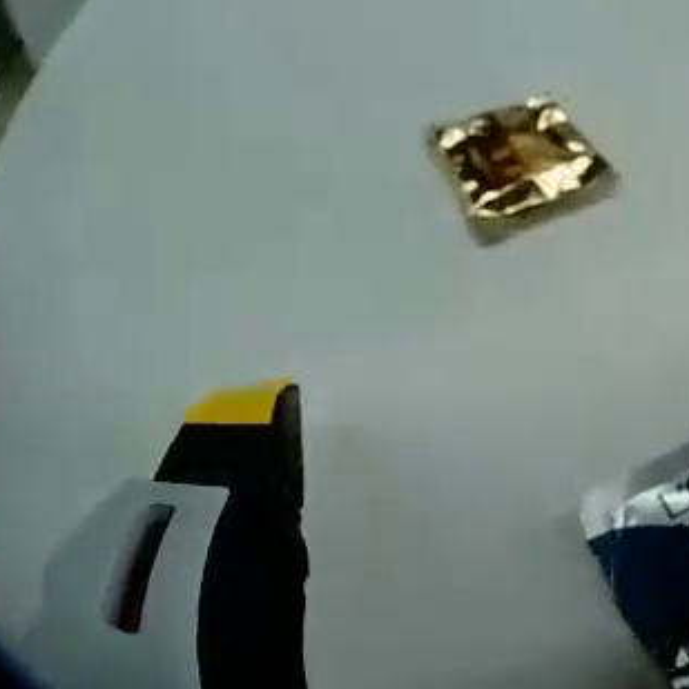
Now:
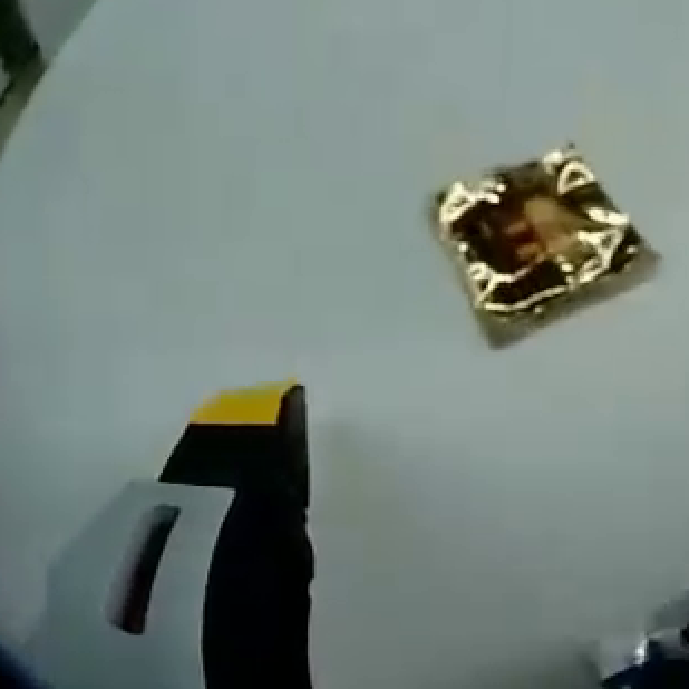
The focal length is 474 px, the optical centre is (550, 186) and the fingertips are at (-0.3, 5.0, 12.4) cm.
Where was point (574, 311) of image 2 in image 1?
[551, 218]
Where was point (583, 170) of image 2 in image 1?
[558, 113]
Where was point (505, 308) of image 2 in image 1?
[493, 214]
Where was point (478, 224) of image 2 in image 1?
[469, 151]
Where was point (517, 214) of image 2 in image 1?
[502, 144]
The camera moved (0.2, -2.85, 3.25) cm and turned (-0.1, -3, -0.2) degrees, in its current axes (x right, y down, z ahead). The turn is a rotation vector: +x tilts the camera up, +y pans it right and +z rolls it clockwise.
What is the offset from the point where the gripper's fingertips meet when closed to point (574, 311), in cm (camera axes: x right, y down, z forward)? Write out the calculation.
Match in image 1: (551, 218)
Lens distortion: small
Corrected for the turn = (551, 218) rotated by (0.1, 3, 0.2) degrees = (576, 217)
Parallax in y = 217 - 311 = -94 px
Pixels from centre = 217 - 186 = 31 px
Depth = (focal length · move down - pixels from centre · move ahead) / parallax = (474 · (-2.85) - 31 · 3.25) / (-94) = (-1350.9 - 100.75) / (-94) = -1451.65 / (-94) = 15.4 cm
Right of the camera = (x - centre x) · depth / focal length = (574 - 550) · 15.4 / 474 = 0.8 cm
Down from the camera = (y - centre y) · depth / focal length = (311 - 186) · 15.4 / 474 = 4.1 cm
Offset = (right, down, depth) - fingertips = (0.8, 4.1, 15.4) - (-0.3, 5.0, 12.4) = (1.1, -0.9, 3.0) cm
Between the fingers? no
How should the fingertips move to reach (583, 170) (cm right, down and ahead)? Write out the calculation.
Match in image 1: (558, 113)
Lens distortion: small
Corrected for the turn = (558, 113) rotated by (0.1, 3, 0.2) degrees = (583, 112)
Parallax in y = 112 - 170 = -58 px
Pixels from centre = 112 - 186 = -74 px
Depth = (focal length · move down - pixels from centre · move ahead) / parallax = (474 · (-2.85) - (-74) · 3.25) / (-58) = (-1350.9 - (-240.5)) / (-58) = -1110.4 / (-58) = 19.1 cm
Right of the camera = (x - centre x) · depth / focal length = (583 - 550) · 19.1 / 474 = 1.3 cm
Down from the camera = (y - centre y) · depth / focal length = (170 - 186) · 19.1 / 474 = -0.6 cm
Offset = (right, down, depth) - fingertips = (1.3, -0.6, 19.1) - (-0.3, 5.0, 12.4) = (1.6, -5.6, 6.7) cm
Between the fingers? no
